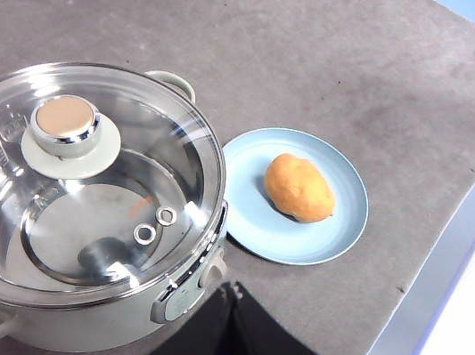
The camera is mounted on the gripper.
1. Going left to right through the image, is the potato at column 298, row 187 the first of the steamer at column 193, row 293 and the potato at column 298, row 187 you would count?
No.
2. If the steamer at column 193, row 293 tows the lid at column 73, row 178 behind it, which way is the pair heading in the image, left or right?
Right.
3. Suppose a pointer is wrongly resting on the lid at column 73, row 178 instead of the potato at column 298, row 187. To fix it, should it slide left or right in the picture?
Right.
